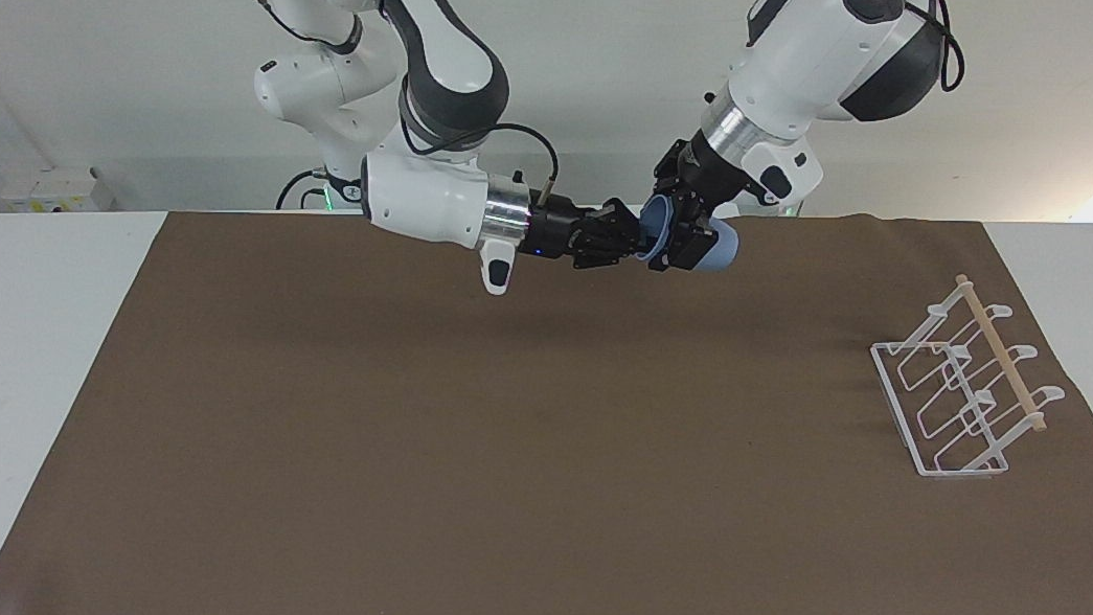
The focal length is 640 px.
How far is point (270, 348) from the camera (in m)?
1.054
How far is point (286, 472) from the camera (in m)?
0.929
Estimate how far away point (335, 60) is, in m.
1.080
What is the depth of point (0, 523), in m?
0.877
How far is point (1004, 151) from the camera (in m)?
1.927
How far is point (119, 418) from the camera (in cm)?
97.2
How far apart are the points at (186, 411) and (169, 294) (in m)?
0.249
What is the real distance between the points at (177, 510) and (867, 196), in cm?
204.1
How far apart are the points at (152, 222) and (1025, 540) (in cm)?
153.3
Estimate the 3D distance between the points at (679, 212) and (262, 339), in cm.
73.1
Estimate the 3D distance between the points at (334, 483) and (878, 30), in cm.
83.4
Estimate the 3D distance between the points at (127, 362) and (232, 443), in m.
0.251
